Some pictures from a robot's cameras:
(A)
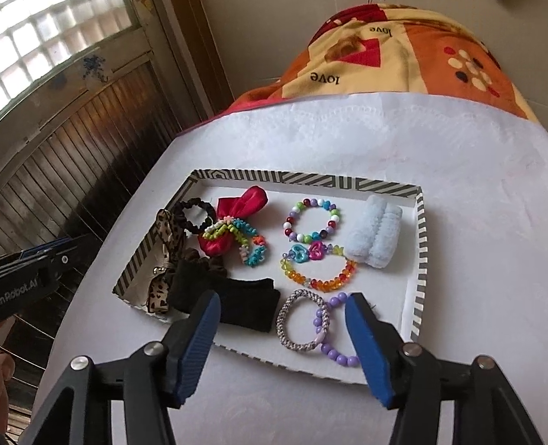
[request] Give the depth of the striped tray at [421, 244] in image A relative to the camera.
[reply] 24 centimeters
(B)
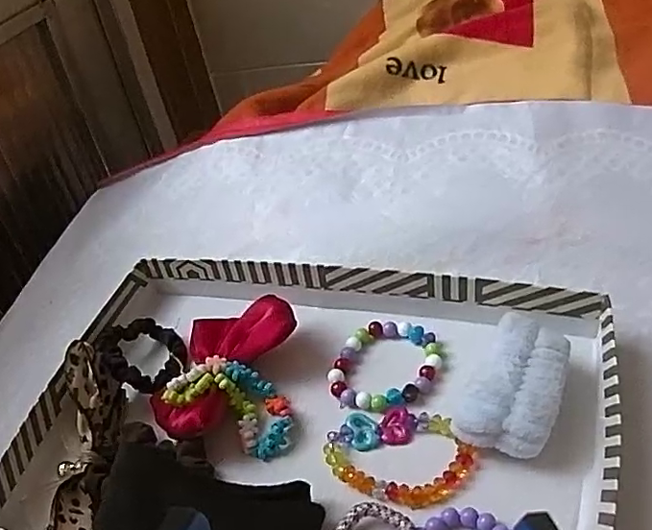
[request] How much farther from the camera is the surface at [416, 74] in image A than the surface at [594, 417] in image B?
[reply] 8 centimeters
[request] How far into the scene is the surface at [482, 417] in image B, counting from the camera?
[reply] 27 centimeters
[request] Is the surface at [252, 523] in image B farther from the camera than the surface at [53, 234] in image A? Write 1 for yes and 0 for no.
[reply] 0
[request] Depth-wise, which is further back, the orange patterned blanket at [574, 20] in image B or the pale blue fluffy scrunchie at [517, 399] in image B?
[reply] the orange patterned blanket
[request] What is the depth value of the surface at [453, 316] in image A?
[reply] 21 centimeters
